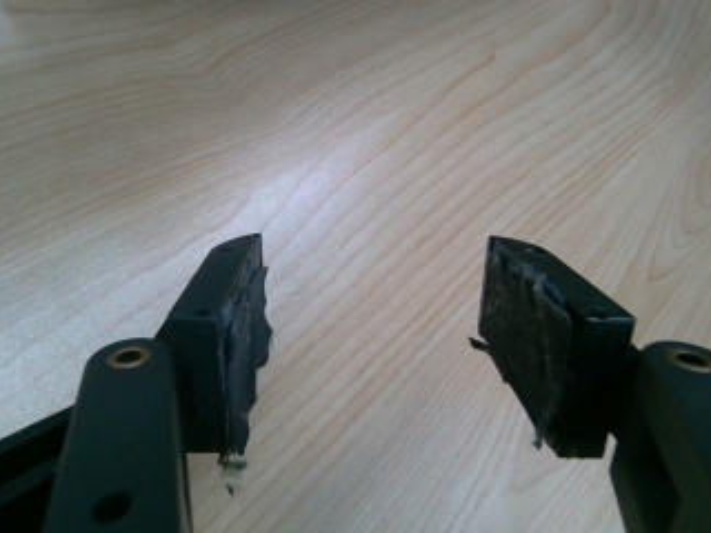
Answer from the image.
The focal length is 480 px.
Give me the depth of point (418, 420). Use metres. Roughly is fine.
I'd estimate 0.15 metres.

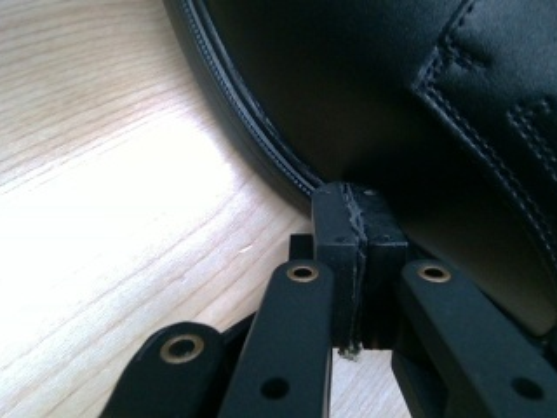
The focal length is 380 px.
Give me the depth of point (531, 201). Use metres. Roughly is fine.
I'd estimate 0.07 metres.

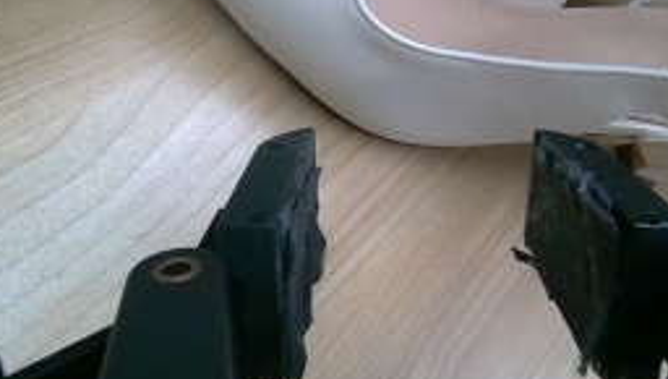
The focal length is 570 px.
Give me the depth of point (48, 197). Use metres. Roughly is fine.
I'd estimate 0.14 metres.

